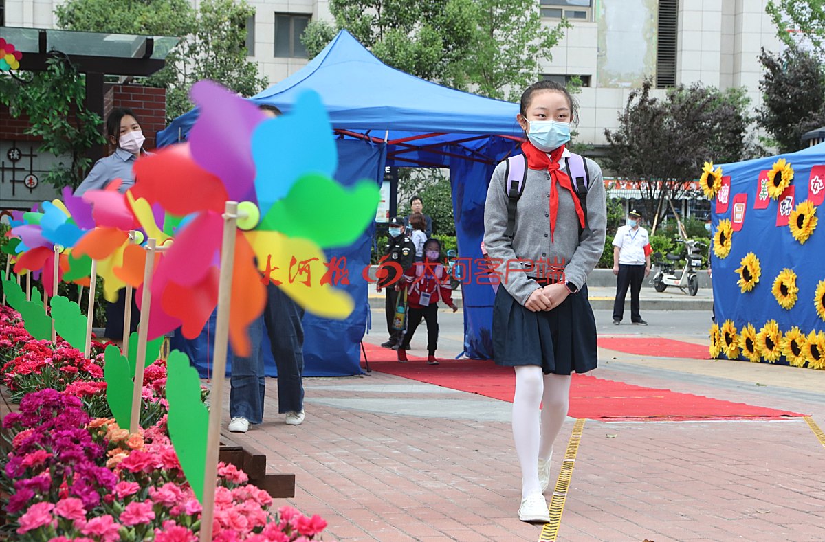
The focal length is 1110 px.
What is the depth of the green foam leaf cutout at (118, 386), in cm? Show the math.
Edge pixels: (116, 346), (121, 428)
True size ≈ 28.6 cm
Size in the image = √((121 - 116)² + (428 - 346)²) = 82 px
Depth = focal length × true size / size in the image = 1110 × 28.6 / 82 = 387.1 cm
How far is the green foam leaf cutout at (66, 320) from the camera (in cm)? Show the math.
Edge pixels: (53, 296), (83, 352)
True size ≈ 30.5 cm
Size in the image = √((83 - 53)² + (352 - 296)²) = 64 px
Depth = focal length × true size / size in the image = 1110 × 30.5 / 64 = 529.0 cm
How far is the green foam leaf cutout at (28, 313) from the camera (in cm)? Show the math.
Edge pixels: (8, 279), (50, 340)
True size ≈ 42.4 cm
Size in the image = √((50 - 8)² + (340 - 279)²) = 74 px
Depth = focal length × true size / size in the image = 1110 × 42.4 / 74 = 636.0 cm
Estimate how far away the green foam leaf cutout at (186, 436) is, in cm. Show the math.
Edge pixels: (183, 353), (192, 489)
True size ≈ 34.5 cm
Size in the image = √((192 - 183)² + (489 - 353)²) = 136 px
Depth = focal length × true size / size in the image = 1110 × 34.5 / 136 = 281.6 cm
